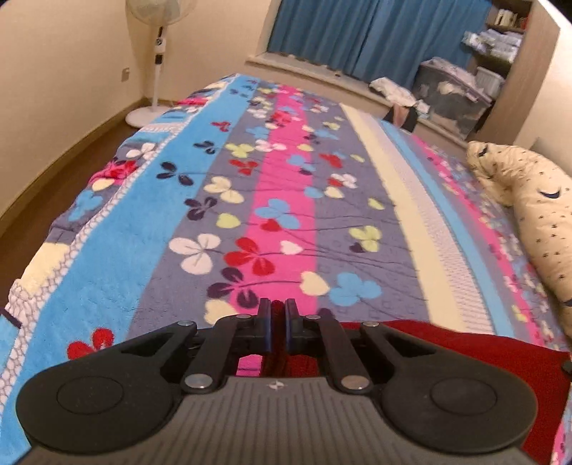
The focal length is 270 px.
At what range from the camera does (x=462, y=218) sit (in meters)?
0.72

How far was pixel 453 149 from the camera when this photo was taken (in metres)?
1.72

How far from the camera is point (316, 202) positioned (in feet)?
1.67

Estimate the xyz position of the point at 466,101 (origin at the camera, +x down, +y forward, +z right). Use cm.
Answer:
(-108.2, 149.5, 147.3)

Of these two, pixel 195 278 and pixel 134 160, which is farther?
pixel 134 160

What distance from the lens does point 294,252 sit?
0.40 metres

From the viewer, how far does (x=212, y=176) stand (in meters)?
0.47

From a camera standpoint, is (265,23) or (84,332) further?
(265,23)

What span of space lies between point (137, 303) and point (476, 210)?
112.4 centimetres

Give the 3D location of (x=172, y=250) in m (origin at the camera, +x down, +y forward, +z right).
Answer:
(0.015, 0.333, -0.140)

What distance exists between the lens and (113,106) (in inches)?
51.32

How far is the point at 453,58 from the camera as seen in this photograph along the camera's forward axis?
1729 millimetres

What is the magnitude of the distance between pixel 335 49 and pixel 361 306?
7.695 ft

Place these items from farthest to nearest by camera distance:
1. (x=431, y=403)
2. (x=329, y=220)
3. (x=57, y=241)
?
1. (x=329, y=220)
2. (x=57, y=241)
3. (x=431, y=403)

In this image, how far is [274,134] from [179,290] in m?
0.53

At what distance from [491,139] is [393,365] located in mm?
2390

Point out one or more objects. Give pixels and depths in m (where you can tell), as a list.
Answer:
- red knitted garment (464,351)
- standing fan (157,60): 1.264 m
- flowered bed blanket (271,200): 0.472 m
- cream star-print pillow (536,214)

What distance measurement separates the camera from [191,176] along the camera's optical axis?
0.45 metres
